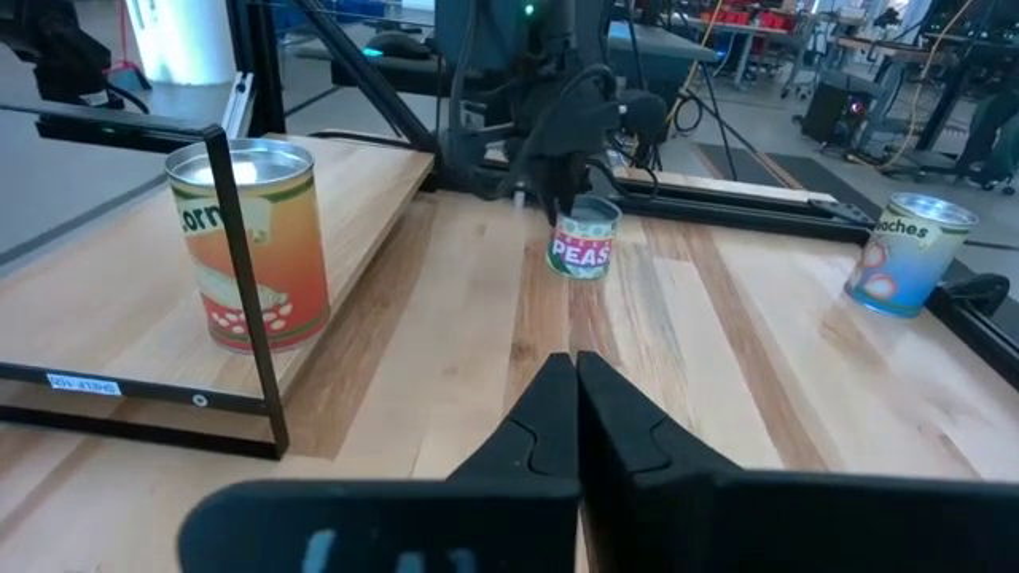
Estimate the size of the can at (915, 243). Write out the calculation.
Actual size ≈ 11.1 cm
Edge pixels: (879, 311), (939, 199)
Size in pixels = √((939 − 879)² + (311 − 199)²) = 127 px
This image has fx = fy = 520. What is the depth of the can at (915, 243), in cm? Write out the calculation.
Depth = focal length × actual size ÷ size in pixels = 520 × 11.1 ÷ 127 = 45.4 cm
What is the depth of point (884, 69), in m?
3.925
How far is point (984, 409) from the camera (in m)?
0.380
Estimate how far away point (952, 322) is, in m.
0.474
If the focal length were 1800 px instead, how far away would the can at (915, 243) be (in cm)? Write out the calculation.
Depth = focal length × actual size ÷ size in pixels = 1800 × 11.1 ÷ 127 = 157.3 cm
